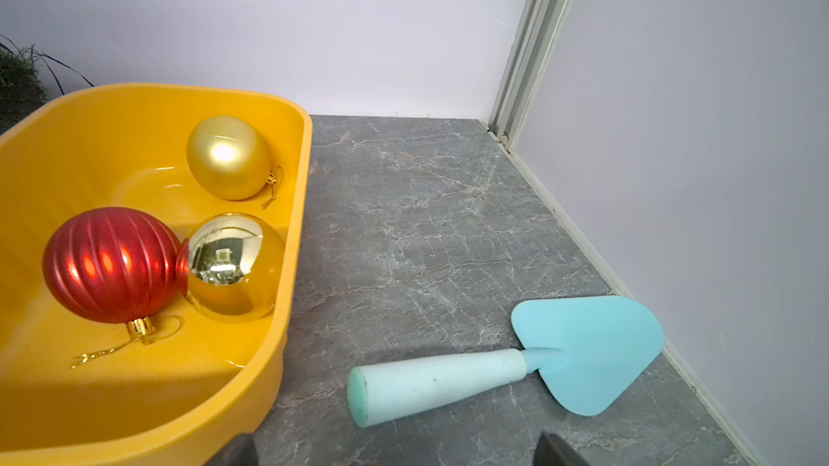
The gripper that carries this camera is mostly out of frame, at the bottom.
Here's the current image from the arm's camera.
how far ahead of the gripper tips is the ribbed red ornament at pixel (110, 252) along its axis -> The along-axis distance from the fingertips to the ribbed red ornament at pixel (110, 252) works out to 8.2 centimetres.
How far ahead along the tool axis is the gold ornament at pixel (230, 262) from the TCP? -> The gold ornament at pixel (230, 262) lies ahead of the gripper tips, along the gripper axis, by 8.9 centimetres.
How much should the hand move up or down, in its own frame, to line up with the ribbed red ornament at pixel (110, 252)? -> In the wrist view, the vertical jog that puts the tool tip in line with the ribbed red ornament at pixel (110, 252) is 2.4 centimetres up.
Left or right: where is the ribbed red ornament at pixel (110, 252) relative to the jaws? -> Relative to the end effector, the ribbed red ornament at pixel (110, 252) falls on the left.
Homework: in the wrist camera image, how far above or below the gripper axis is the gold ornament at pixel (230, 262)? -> Relative to where the jaws point in the wrist view, the gold ornament at pixel (230, 262) is 1.6 centimetres up.
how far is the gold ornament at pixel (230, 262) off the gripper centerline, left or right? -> Laterally, the gold ornament at pixel (230, 262) lies away from the gripper tips by 8.5 centimetres to the left.
